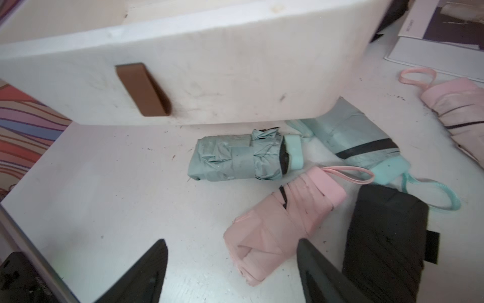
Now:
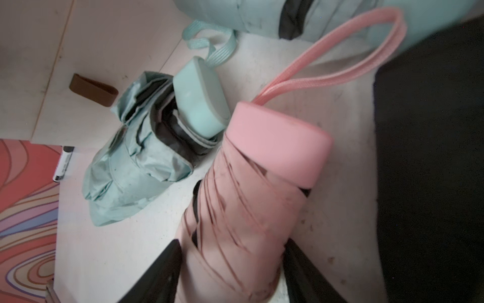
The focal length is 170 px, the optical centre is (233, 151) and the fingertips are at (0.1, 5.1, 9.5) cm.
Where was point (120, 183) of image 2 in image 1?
[235, 163]
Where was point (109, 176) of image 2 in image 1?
[230, 156]
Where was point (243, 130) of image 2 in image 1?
[318, 177]
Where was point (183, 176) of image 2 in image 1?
[270, 178]
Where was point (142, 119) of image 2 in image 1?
[270, 145]
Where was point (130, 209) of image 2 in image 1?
[220, 177]
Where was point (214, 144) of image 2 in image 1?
[291, 173]
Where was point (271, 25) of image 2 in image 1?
[336, 150]
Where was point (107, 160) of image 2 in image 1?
[230, 147]
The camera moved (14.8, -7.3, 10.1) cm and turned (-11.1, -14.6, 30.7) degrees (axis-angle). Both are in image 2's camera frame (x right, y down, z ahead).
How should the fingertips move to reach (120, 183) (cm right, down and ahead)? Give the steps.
Same point in image 1: (235, 163)
Lens distortion: small
With the camera's turn undone = (235, 163) rotated by (11.1, 14.6, -30.7) degrees = (275, 117)
Parallax in x = 275 - 120 = 155 px
Pixels from centre = 275 - 233 = 42 px
Depth = (focal length * move right - pixels from centre * move ahead) / parallax = (170 * 14.8 - 42 * 10.1) / 155 = (2516 - 424.2) / 155 = 2091.8 / 155 = 13.5 cm
Right of the camera = (x - centre x) * depth / focal length = (120 - 233) * 13.5 / 170 = -9.0 cm
Down from the camera = (y - centre y) * depth / focal length = (183 - 151) * 13.5 / 170 = 2.5 cm
From the fingertips = (right, down, depth) - fingertips = (-9.0, 2.5, 13.5) - (0.1, 5.1, 9.5) = (-9.1, -2.6, 4.0) cm
If I closed now, would that point be between the fingertips? no
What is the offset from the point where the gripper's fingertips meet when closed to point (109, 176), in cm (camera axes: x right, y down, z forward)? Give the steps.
Same point in image 1: (230, 156)
Lens distortion: small
With the camera's turn undone = (230, 156) rotated by (11.1, 14.6, -30.7) degrees = (267, 113)
Parallax in x = 267 - 109 = 158 px
Pixels from centre = 267 - 233 = 34 px
Depth = (focal length * move right - pixels from centre * move ahead) / parallax = (170 * 14.8 - 34 * 10.1) / 158 = (2516 - 343.4) / 158 = 2172.6 / 158 = 13.8 cm
Right of the camera = (x - centre x) * depth / focal length = (109 - 233) * 13.8 / 170 = -10.1 cm
Down from the camera = (y - centre y) * depth / focal length = (176 - 151) * 13.8 / 170 = 2.0 cm
From the fingertips = (right, down, depth) - fingertips = (-10.1, 2.0, 13.8) - (0.1, 5.1, 9.5) = (-10.2, -3.1, 4.3) cm
If I closed now, would that point be between the fingertips? no
